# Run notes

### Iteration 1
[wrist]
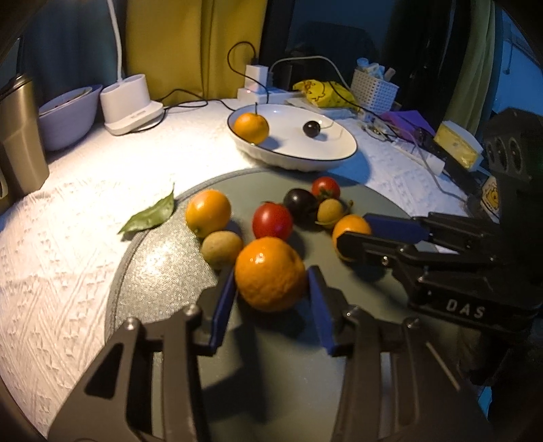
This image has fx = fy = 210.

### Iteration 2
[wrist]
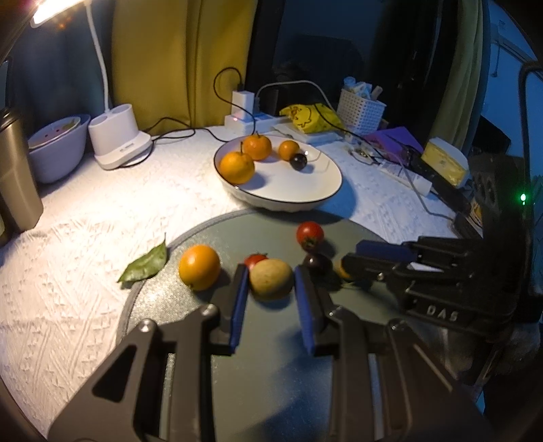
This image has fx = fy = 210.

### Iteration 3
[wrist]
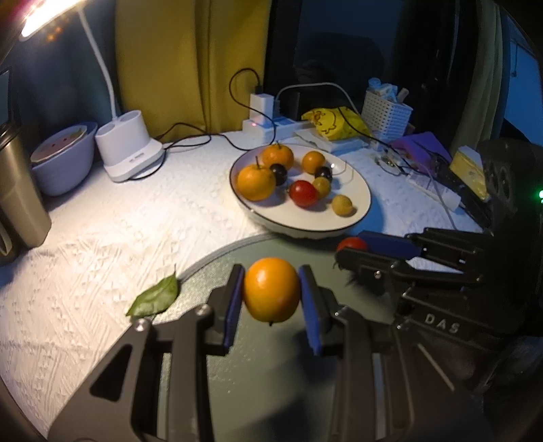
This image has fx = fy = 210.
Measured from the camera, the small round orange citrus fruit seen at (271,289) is 9.9 centimeters away.
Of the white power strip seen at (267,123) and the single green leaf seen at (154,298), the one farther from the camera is the white power strip.
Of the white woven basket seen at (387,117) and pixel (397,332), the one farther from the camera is the white woven basket seen at (387,117).
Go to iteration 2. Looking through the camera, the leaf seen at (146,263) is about 16.3 centimeters away.
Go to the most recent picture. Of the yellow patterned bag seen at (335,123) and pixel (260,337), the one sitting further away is the yellow patterned bag seen at (335,123).
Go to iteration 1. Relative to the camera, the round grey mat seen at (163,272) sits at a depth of 12.9 centimeters.
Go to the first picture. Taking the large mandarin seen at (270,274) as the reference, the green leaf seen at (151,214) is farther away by 5.9 centimeters.
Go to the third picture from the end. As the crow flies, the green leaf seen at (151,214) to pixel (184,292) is 7.7 centimeters.
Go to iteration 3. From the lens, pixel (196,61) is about 25.1 centimeters away.
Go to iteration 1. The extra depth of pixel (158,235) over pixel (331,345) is 8.2 centimeters.
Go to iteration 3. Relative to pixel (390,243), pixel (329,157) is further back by 15.5 centimeters.
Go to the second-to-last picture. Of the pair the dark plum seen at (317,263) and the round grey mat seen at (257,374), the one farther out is the dark plum.
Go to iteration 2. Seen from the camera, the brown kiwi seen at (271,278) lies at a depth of 10.9 centimeters.
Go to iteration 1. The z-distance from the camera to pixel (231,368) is 9.7 centimeters.
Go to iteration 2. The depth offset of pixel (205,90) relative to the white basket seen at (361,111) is -8.2 centimeters.
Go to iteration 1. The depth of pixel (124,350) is 4.9 centimeters.
